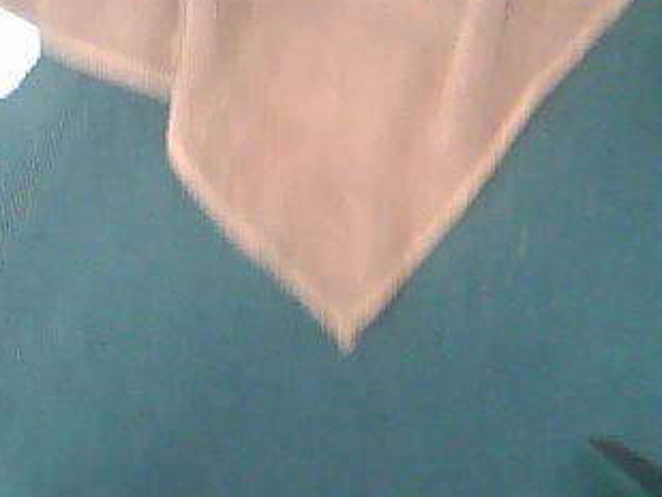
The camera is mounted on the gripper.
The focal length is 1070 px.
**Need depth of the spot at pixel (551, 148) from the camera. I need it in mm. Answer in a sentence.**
The spot at pixel (551, 148) sits 447 millimetres from the camera.

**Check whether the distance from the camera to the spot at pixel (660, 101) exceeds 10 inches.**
yep

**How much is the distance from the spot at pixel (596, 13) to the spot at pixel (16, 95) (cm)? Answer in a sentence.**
The spot at pixel (596, 13) and the spot at pixel (16, 95) sit about 25.4 centimetres from each other.

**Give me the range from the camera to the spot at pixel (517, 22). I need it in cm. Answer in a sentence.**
The estimated depth of the spot at pixel (517, 22) from the camera is 45.5 centimetres.

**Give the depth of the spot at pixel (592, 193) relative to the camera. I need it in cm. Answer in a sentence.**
The spot at pixel (592, 193) appears at a camera distance of 44.1 centimetres.

